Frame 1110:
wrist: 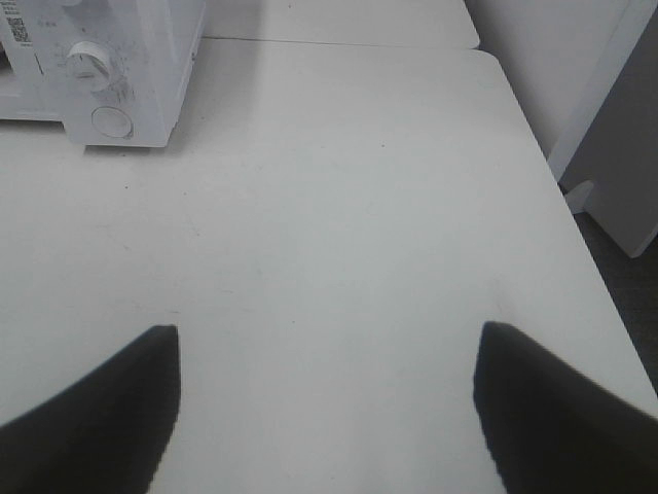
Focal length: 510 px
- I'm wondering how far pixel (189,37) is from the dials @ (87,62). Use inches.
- 7.3 in.
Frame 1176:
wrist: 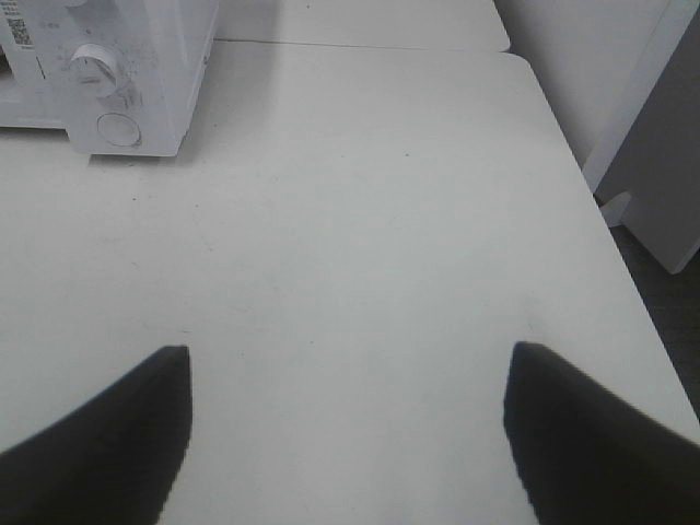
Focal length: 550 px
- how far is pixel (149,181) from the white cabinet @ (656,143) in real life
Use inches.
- 44.3 in.
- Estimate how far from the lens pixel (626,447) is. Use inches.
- 3.1 in.
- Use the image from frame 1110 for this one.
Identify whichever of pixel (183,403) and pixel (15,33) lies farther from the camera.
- Pixel (15,33).
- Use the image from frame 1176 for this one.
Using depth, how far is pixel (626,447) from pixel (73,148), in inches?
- 20.8 in.
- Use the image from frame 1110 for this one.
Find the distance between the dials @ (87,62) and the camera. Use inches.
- 16.8 in.
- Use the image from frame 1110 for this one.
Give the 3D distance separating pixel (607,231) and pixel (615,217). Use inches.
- 1.9 in.
